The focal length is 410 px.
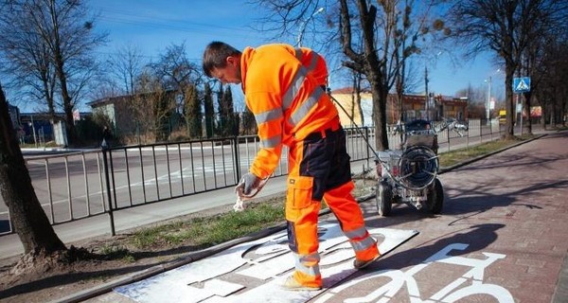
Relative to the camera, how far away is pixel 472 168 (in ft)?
36.4

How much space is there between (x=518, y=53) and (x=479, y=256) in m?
21.9

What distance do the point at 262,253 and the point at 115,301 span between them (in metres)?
1.56

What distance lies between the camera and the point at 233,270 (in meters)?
4.03

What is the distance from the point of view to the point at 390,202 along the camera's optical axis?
566cm

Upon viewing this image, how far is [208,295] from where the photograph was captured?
3449 millimetres

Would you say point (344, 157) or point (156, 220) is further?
point (156, 220)

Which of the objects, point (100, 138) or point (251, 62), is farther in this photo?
point (100, 138)

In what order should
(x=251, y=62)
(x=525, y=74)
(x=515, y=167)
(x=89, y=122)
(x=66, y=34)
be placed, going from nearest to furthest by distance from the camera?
(x=251, y=62) → (x=515, y=167) → (x=525, y=74) → (x=66, y=34) → (x=89, y=122)

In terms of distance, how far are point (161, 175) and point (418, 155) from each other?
9.17m

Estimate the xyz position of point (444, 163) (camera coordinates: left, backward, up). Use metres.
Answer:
(-4.67, -11.93, -0.34)

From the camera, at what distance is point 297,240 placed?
3.31 m

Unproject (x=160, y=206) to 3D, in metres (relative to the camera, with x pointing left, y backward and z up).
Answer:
(2.33, -7.75, -1.05)

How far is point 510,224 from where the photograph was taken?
502 cm

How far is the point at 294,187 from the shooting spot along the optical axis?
327 cm

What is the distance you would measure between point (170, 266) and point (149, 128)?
32.5 metres

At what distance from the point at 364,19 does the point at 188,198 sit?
18.0 feet

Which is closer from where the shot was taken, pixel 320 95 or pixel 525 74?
pixel 320 95

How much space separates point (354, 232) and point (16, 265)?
133 inches

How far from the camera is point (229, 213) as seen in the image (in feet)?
21.4

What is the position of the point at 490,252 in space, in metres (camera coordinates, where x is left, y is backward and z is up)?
(-2.04, -4.05, -1.00)

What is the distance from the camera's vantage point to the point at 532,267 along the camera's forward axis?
3.62 meters

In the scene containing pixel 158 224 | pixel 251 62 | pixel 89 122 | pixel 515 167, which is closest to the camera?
pixel 251 62
